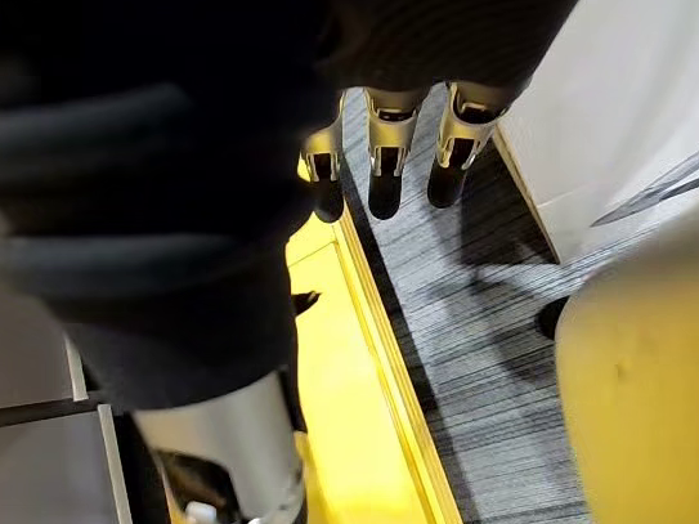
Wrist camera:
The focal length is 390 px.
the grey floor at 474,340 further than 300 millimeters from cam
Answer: Yes.
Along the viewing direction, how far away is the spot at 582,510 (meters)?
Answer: 0.512 meters.
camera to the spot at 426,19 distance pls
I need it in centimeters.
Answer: 6.4 centimeters.
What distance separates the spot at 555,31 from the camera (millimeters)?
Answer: 68 millimeters.
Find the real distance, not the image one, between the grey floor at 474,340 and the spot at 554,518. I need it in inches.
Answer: 10.5 inches.
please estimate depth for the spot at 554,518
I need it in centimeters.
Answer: 52.8 centimeters.
